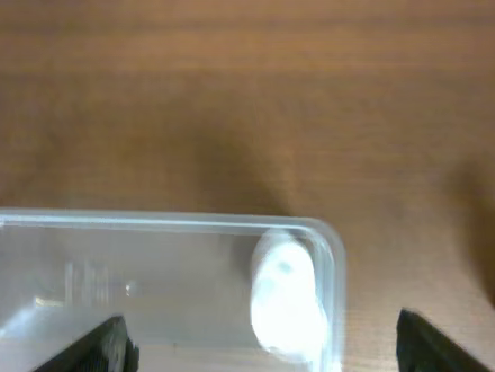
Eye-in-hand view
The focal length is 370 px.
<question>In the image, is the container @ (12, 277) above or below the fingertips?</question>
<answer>above</answer>
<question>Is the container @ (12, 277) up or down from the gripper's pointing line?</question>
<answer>down</answer>
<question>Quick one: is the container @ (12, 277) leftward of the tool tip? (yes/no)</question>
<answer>yes</answer>
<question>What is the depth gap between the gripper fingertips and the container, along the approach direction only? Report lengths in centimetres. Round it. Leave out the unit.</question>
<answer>19</answer>
